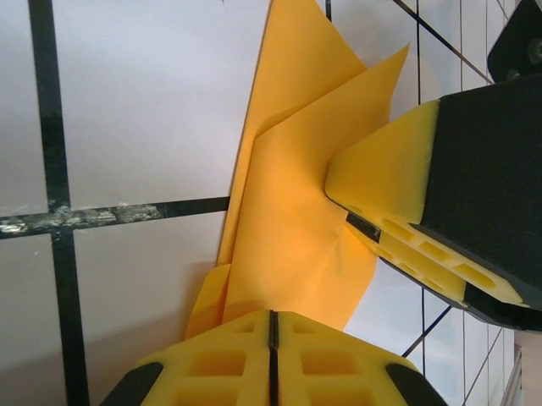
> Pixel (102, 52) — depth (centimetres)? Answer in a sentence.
Seen from the camera, pixel (102, 52) lies at a depth of 7.1 centimetres.
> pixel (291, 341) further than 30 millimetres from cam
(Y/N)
Y.
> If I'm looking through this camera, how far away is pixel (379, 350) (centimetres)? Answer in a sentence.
Pixel (379, 350) appears at a camera distance of 6.9 centimetres.
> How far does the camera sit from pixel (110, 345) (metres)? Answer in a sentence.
Seen from the camera, pixel (110, 345) lies at a depth of 0.073 metres.
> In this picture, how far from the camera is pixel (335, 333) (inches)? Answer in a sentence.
Pixel (335, 333) lies at roughly 3.0 inches from the camera.
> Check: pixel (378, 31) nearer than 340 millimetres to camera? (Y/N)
Y.
